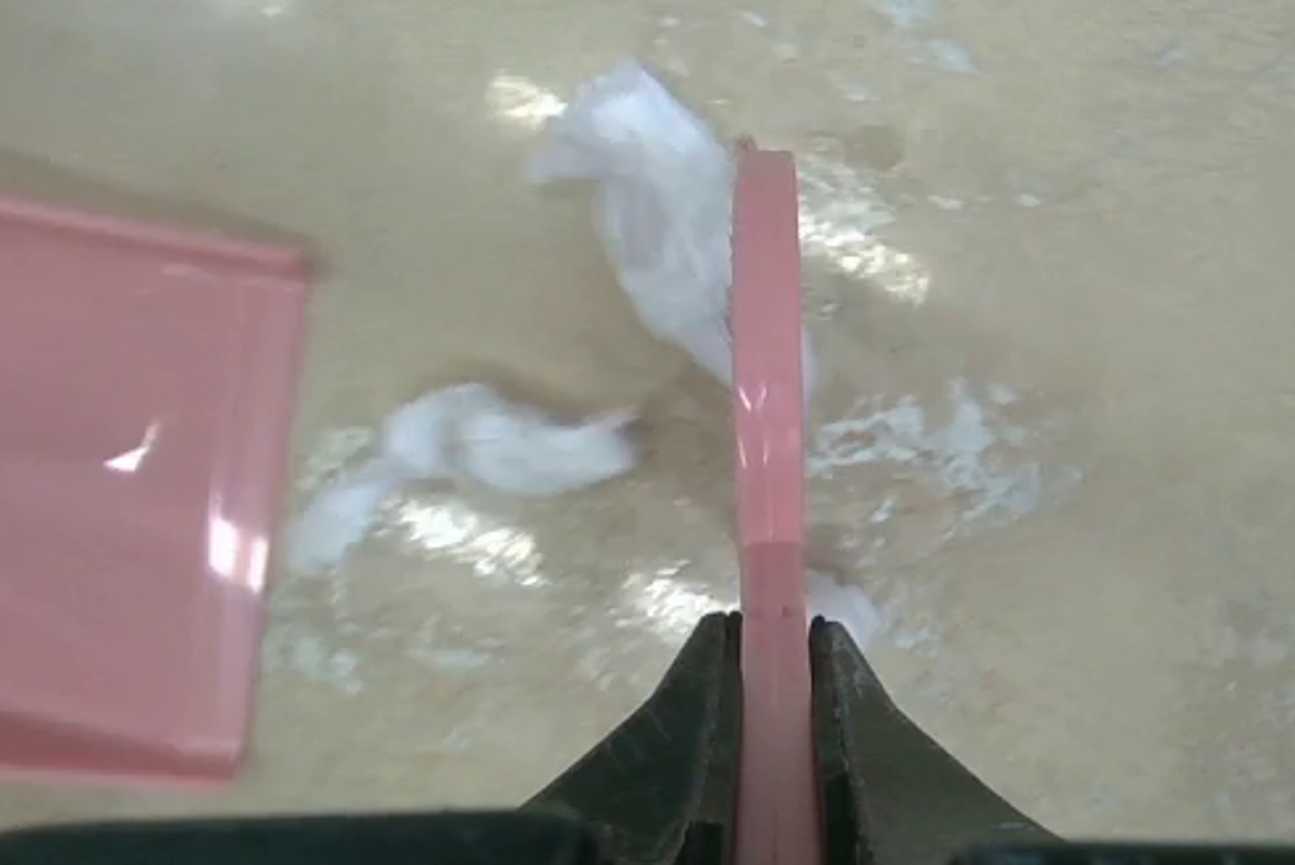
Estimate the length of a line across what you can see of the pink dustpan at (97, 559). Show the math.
Actual size ~ 14.8 cm
Endpoints: (85, 775), (117, 220)
Apparent size = sqrt((117 - 85)**2 + (775 - 220)**2) = 556 px
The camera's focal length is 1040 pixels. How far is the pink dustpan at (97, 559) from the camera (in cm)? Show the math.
Depth = focal length * actual size / apparent size = 1040 * 14.8 / 556 = 27.7 cm
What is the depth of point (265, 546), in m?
0.272
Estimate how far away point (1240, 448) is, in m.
0.311
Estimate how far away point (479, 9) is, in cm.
24.6
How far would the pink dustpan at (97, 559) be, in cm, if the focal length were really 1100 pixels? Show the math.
Depth = focal length * actual size / apparent size = 1100 * 14.8 / 556 = 29.3 cm
